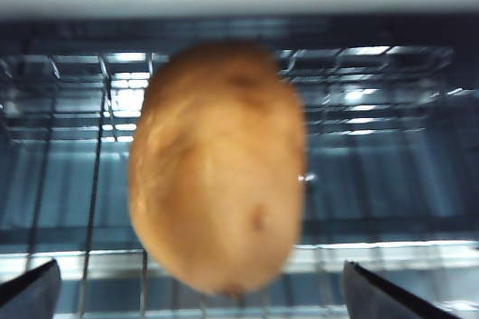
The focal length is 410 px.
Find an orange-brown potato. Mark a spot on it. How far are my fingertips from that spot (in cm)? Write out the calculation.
Where the fingertips would meet: pixel (208, 270), depth ≈ 13.4 cm
Orange-brown potato: pixel (219, 165), depth ≈ 12.1 cm
Ahead = object depth - fingertip depth = 12.1 - 13.4 = -1.3 cm
Right of the fingertips ≈ 0.3 cm
Down from the fingertips ≈ -3.3 cm
Total distance = sqrt(ahead^2 + right^2 + down^2) = sqrt((-1.3)^2 + 0.3^2 + (-3.3)^2) = 3.6 cm
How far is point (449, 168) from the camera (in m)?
0.229
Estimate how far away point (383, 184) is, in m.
0.234
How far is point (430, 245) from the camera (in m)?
0.212
